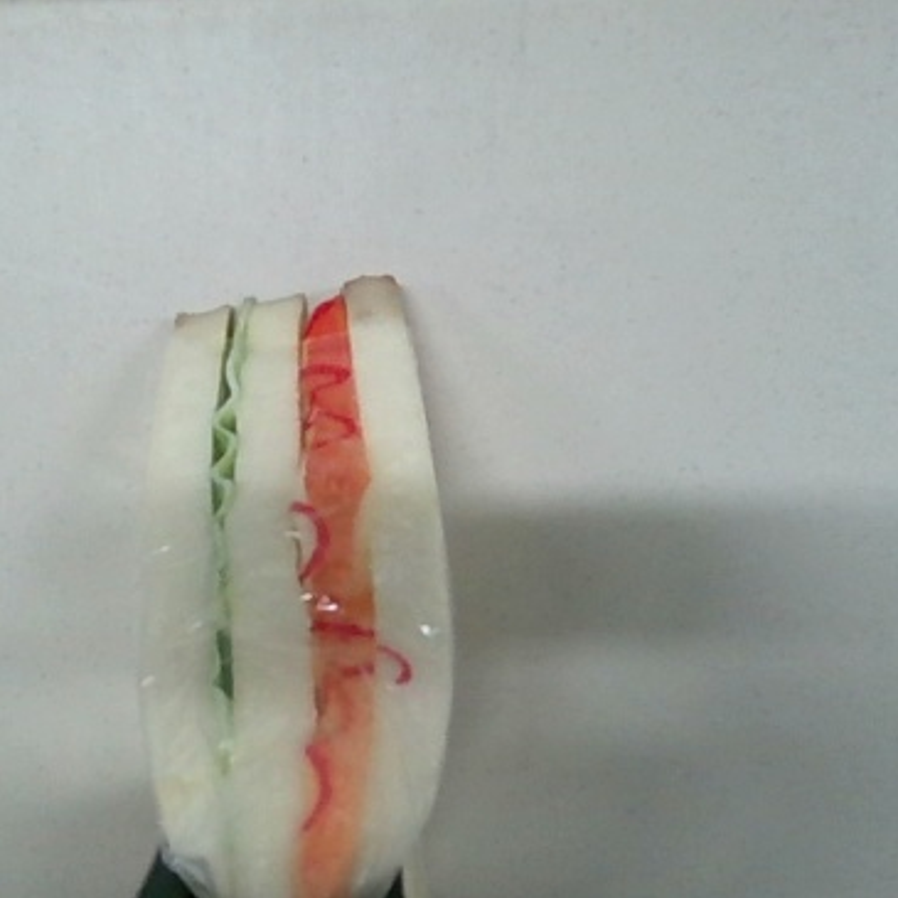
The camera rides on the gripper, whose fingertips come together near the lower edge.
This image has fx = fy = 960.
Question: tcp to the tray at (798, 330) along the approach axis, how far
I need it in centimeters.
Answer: 5 centimeters

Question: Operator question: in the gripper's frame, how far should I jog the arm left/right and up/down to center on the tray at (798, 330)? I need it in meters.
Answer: 0.10 meters to the right, 0.09 meters up

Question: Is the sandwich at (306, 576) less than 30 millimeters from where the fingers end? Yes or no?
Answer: no

